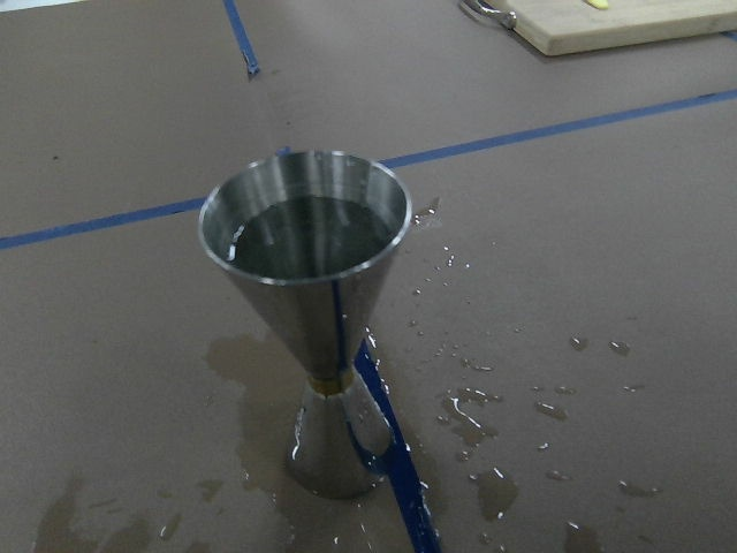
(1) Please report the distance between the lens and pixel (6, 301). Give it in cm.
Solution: 26.4 centimeters
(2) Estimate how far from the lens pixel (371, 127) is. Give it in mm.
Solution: 368 millimeters
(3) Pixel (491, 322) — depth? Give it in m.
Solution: 0.245 meters
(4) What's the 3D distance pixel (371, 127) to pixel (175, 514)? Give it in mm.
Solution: 269 millimeters
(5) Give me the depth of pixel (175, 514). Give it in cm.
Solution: 18.9 centimeters
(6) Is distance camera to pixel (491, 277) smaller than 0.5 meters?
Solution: yep
